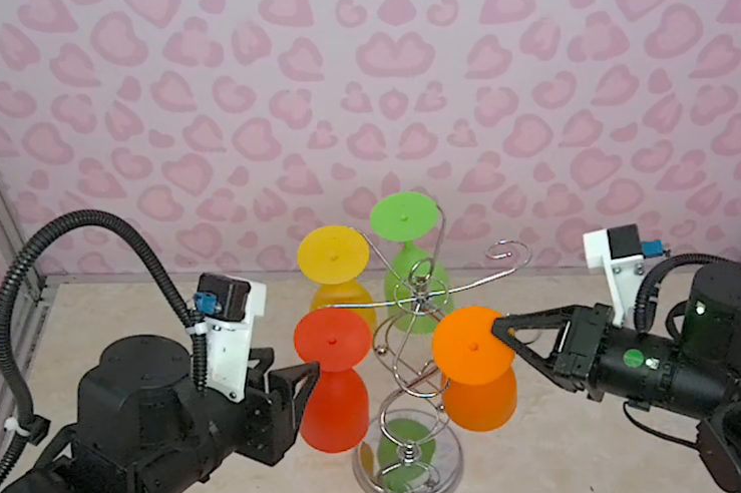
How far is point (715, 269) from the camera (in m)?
0.551
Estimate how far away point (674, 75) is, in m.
1.005
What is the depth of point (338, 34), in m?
0.958
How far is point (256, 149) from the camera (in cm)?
107.9
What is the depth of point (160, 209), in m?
1.161
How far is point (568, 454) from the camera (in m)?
1.019
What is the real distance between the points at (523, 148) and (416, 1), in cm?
27.2
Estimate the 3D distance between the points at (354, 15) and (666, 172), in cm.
52.4
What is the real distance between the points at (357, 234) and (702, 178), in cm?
63.1
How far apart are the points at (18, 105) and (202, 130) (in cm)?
24.6
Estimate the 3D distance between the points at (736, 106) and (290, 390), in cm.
81.9
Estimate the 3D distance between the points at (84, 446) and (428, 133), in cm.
74.9
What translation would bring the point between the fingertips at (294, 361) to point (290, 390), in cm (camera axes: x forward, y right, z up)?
-8.0, 0.3, -2.0
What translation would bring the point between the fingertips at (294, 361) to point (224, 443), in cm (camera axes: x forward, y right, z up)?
-10.9, -4.3, -5.8
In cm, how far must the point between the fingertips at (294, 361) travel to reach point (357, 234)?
19.6
